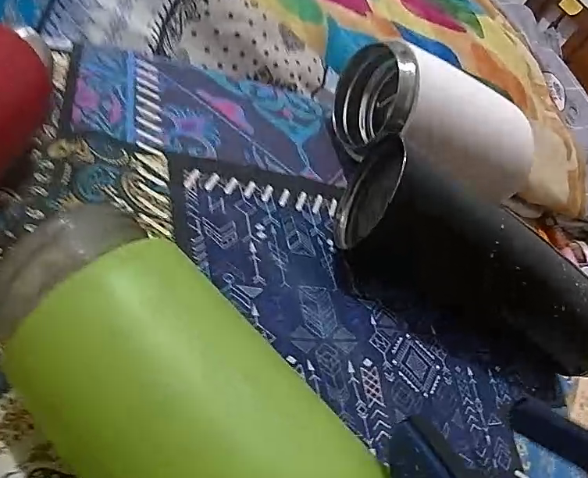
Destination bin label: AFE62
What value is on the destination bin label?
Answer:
The destination bin label reads AFE62.
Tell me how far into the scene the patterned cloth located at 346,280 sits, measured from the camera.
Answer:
approximately 0.232 m
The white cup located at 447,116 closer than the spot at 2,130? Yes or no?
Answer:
no
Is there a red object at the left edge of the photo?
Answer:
Yes, part of a red object shows at the upper left edge.
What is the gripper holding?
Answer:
Nothing that can be clearly seen.
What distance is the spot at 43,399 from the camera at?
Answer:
approximately 0.094 m
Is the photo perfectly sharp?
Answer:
No, the photo looks somewhat soft and grainy.
